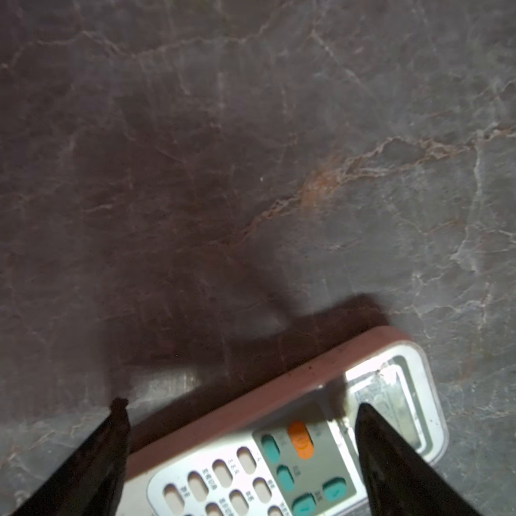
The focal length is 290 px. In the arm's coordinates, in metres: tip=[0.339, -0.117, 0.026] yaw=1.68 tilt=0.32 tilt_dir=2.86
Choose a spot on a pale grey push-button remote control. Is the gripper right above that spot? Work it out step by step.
Pale grey push-button remote control: at (279, 456)
Spot straight below the gripper: (236, 406)
Offset right in the picture ≈ 0.015 m
Offset up in the picture ≈ -0.018 m
Picture right, in the arm's axes = (cos(yaw), sin(yaw)) = (cos(1.68), sin(1.68)) = (-0.109, 0.994)
Picture up, in the arm's axes = (-sin(yaw), cos(yaw)) = (-0.994, -0.109)
Move = offset right * picture right + offset up * picture up = 0.015 * (-0.109, 0.994) + (-0.018) * (-0.994, -0.109) = (0.016, 0.017) m
Goal = tip + move = (0.339, -0.117) + (0.016, 0.017) = (0.355, -0.100) m
Length of the move = sqrt(0.016^2 + 0.017^2) = 0.023 m
Lined up (within 0.02 m)? 0.023 >= 0.02, so no
